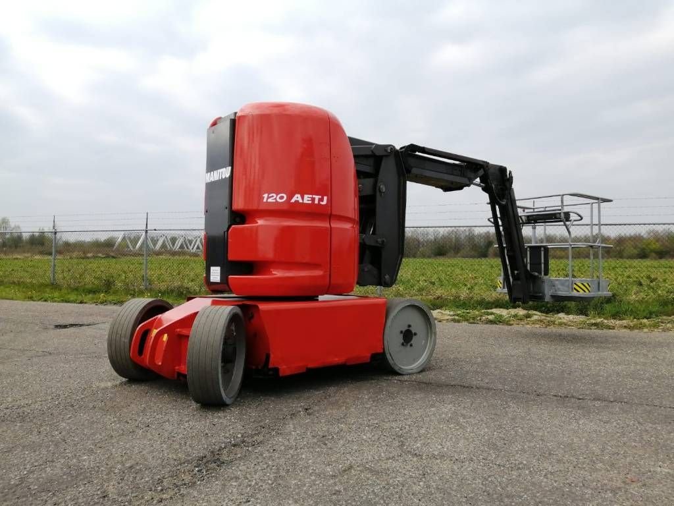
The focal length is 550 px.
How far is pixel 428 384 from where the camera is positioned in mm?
4797

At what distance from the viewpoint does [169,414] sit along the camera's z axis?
3832 mm

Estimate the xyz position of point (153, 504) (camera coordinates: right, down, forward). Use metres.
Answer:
(-0.82, 1.12, 2.46)

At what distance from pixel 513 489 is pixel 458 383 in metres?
2.22

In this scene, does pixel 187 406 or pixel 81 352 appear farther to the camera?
pixel 81 352

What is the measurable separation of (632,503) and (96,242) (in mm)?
15530

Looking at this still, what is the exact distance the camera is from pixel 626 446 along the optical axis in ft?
10.5

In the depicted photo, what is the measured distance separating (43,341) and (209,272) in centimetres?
356

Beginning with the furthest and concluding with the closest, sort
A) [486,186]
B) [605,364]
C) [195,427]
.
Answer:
[486,186] > [605,364] > [195,427]

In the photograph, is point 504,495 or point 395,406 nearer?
point 504,495

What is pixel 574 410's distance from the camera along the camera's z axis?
155 inches

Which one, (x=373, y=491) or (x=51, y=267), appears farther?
(x=51, y=267)

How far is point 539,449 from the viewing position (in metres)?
3.15

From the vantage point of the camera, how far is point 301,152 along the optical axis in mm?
4602

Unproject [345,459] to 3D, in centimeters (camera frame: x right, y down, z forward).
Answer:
(5, 112, 299)

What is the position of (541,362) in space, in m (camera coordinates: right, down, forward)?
(2.15, 1.15, 5.79)

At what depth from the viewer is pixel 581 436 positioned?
3.38m

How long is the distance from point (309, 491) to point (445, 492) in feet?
2.12

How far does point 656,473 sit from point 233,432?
2.37 m

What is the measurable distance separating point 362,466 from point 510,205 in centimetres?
487

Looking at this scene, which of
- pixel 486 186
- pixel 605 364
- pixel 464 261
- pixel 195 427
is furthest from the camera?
pixel 464 261

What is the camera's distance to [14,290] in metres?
14.2

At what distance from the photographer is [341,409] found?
3.98 metres
